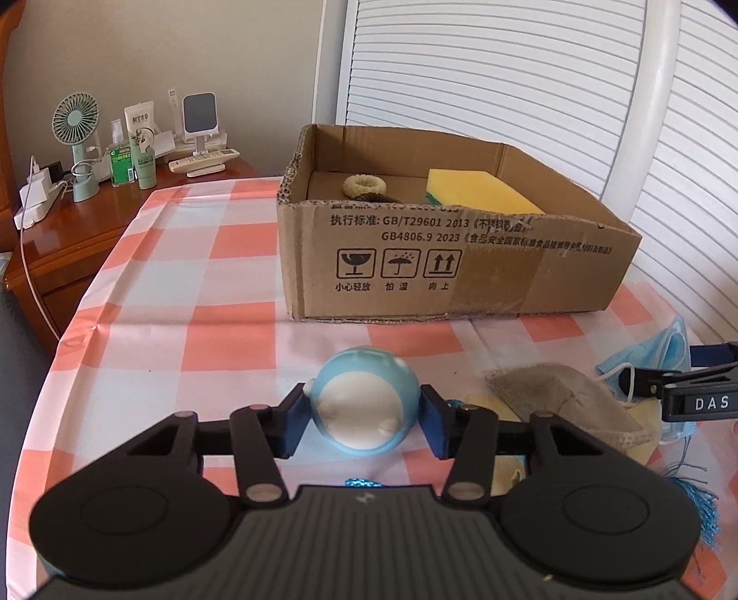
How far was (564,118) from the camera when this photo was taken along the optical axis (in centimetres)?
40.6

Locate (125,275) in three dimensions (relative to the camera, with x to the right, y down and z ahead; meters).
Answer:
(-0.185, -0.026, 0.217)

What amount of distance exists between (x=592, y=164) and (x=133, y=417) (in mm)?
595

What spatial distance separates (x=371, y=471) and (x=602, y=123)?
0.532m

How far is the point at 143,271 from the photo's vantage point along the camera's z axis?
8.95 inches

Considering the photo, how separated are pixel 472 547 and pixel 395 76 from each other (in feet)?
2.741

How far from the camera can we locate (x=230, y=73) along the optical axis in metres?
0.655

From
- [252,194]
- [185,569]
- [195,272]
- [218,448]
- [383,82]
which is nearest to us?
[185,569]

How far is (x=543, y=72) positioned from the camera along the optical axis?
0.396m

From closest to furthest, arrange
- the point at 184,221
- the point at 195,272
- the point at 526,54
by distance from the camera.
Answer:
the point at 195,272 < the point at 184,221 < the point at 526,54

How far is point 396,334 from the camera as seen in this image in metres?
0.208

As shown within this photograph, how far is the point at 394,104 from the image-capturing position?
2.268ft

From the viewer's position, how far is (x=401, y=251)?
17.9 cm

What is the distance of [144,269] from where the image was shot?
0.229 metres

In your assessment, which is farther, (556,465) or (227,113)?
(227,113)

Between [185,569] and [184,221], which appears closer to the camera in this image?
[185,569]

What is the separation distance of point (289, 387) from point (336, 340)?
4.2 centimetres

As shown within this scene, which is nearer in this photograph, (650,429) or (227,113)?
(650,429)

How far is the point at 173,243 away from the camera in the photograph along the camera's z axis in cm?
26.0

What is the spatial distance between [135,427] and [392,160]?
369mm

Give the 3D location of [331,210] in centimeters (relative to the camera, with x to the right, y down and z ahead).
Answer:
(-1.6, -4.7, 15.8)

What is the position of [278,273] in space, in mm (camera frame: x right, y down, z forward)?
(-63, -26, 244)

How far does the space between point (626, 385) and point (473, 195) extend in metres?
0.190
